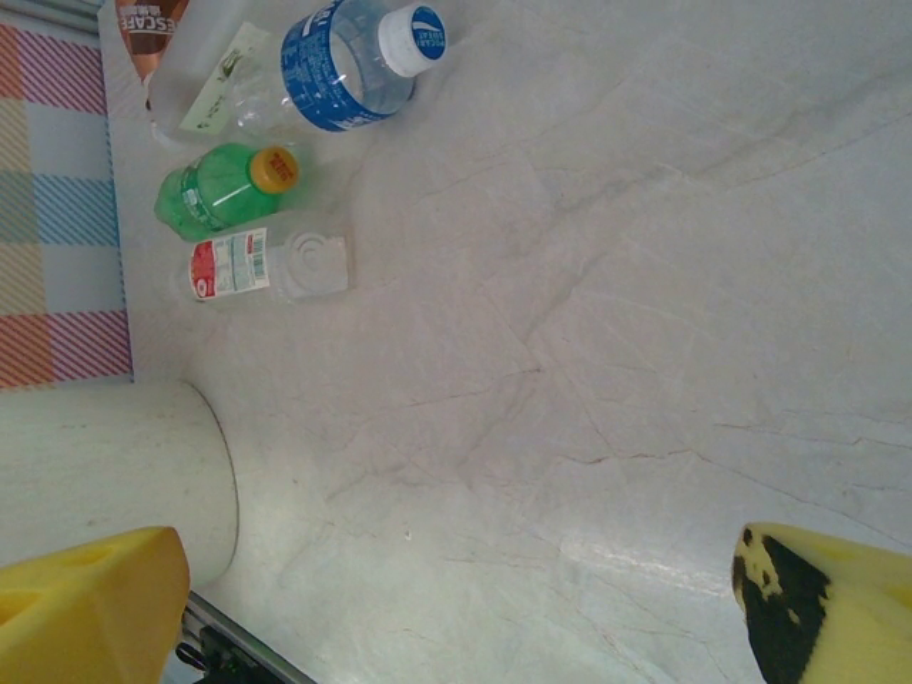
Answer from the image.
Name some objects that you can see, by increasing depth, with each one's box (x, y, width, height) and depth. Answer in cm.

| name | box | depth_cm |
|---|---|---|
| clear plastic bottle | [228, 0, 218, 142] | 29.0 |
| clear plastic bottle | [175, 211, 174, 97] | 35.0 |
| green plastic bottle | [155, 144, 144, 98] | 39.6 |
| white cylindrical object | [148, 0, 106, 141] | 40.1 |
| white plastic container | [148, 0, 120, 142] | 43.0 |
| white cylindrical object | [0, 383, 238, 204] | 46.7 |
| colorful checkered cloth | [0, 17, 131, 373] | 71.2 |

